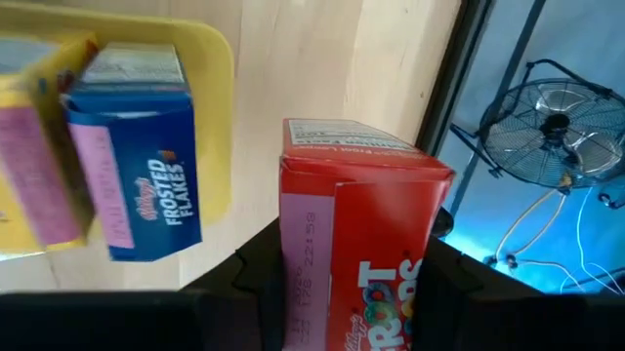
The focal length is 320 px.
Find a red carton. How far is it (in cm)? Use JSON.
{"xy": [365, 186], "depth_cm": 7.1}
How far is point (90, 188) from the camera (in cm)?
12.9
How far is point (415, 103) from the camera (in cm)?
31.7
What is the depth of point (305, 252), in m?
0.075
